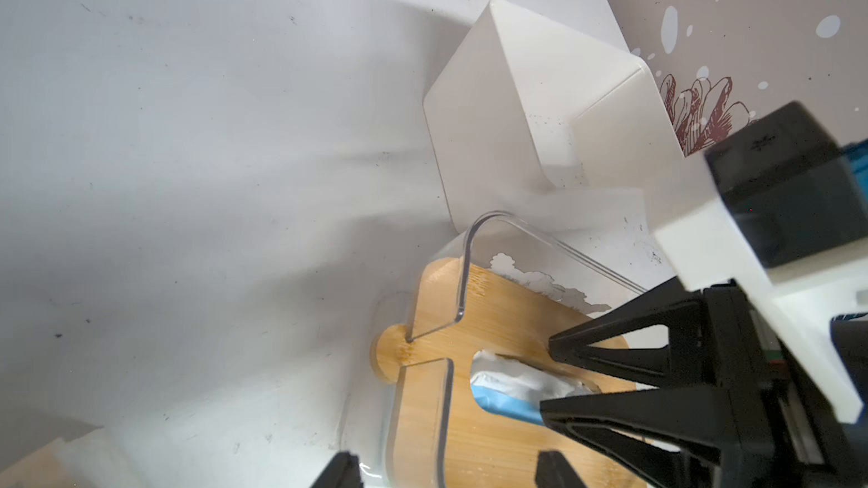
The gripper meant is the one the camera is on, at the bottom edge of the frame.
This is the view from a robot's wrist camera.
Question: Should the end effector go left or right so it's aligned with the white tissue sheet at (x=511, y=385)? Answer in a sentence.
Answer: The lateral correction needed for the white tissue sheet at (x=511, y=385) is to the right.

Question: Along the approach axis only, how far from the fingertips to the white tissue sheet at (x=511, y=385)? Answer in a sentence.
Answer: Looking down the gripper's axis, the fingertips are behind the white tissue sheet at (x=511, y=385) by 8.0 centimetres.

